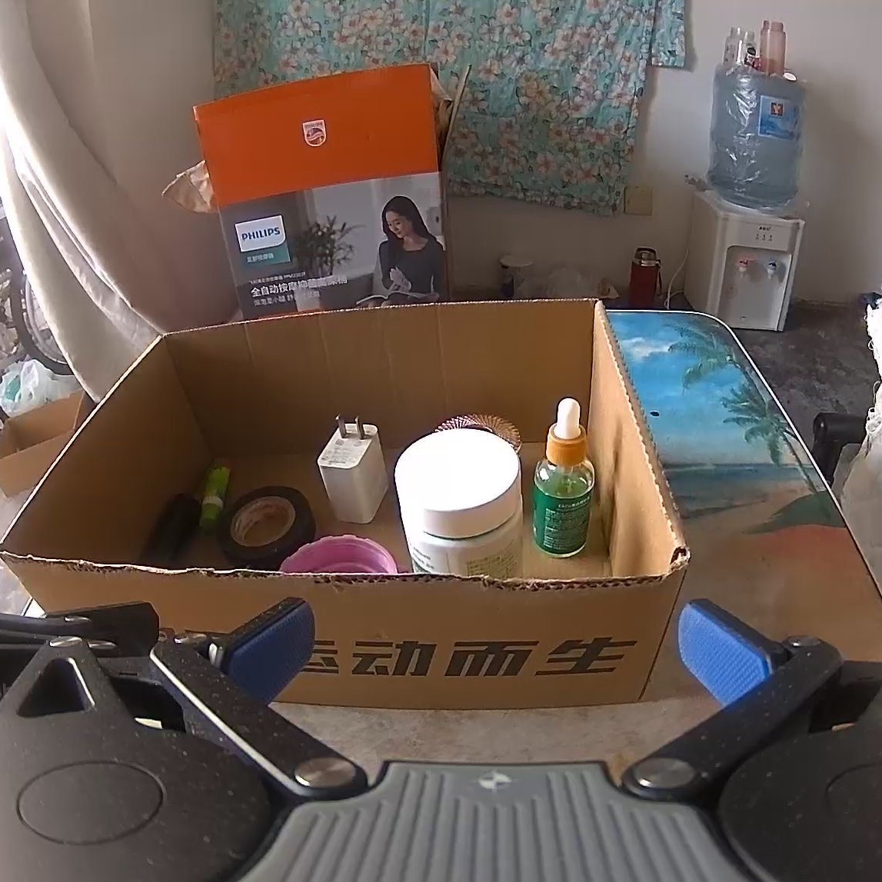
Please report the distance between the lens and the white-lidded jar near (458, 480). I need it in cm. Number only.
22.8

Grasp planning: width of the green dropper bottle near (565, 474), in cm? Number only.
3.2

Give an estimate of the distance between the box near (254, 397) and the green dropper bottle near (565, 474). I need it in cm. Number only.
23.8

Now determine: the green dropper bottle near (565, 474) or the box near (254, 397), which is farther from the camera?
box

